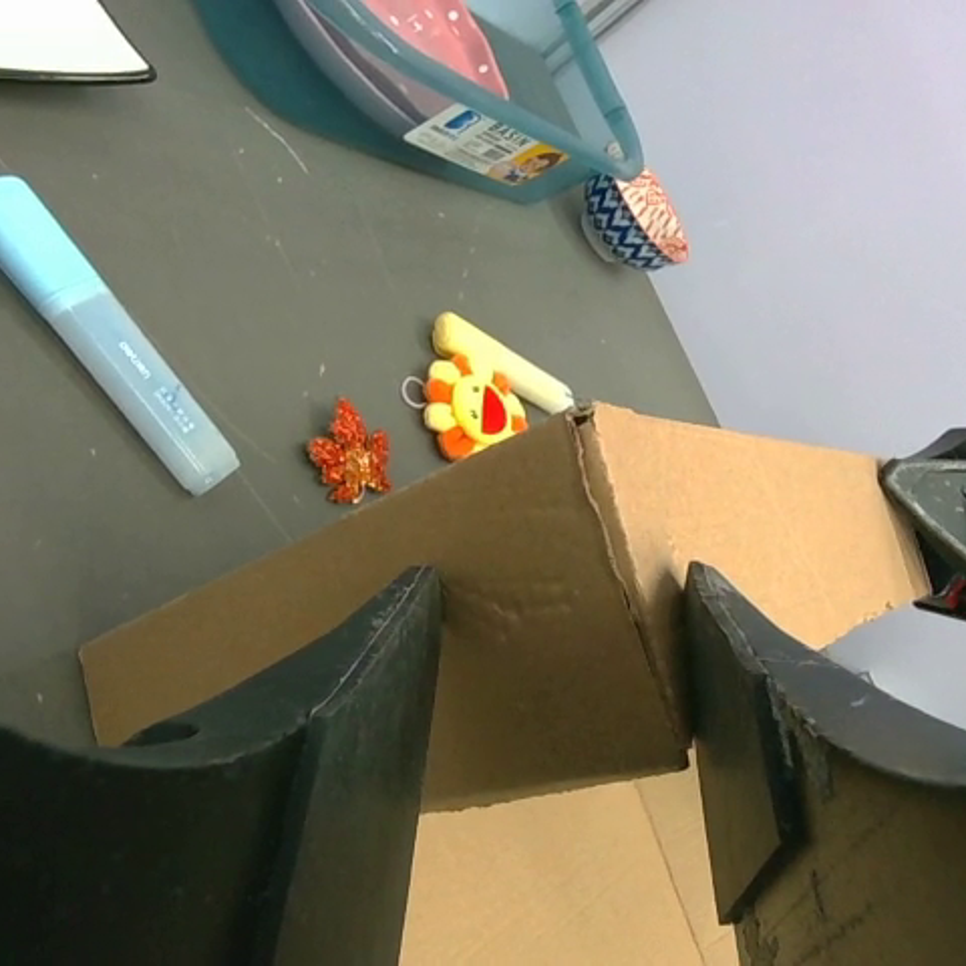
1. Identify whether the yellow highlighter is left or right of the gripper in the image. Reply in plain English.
For alignment with the yellow highlighter, the direction of travel is left.
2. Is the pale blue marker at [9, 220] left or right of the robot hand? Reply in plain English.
The side of the gripper that the pale blue marker is on is the left.
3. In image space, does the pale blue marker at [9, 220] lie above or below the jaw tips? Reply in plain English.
The pale blue marker at [9, 220] appears above the jaw tips in the photo.
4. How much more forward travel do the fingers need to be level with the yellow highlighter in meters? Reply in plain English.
In the pointing direction, the distance still to close between the jaws and the yellow highlighter is 0.249 m.
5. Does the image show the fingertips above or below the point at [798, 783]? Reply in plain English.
In the image, the fingertips are above the point at [798, 783].
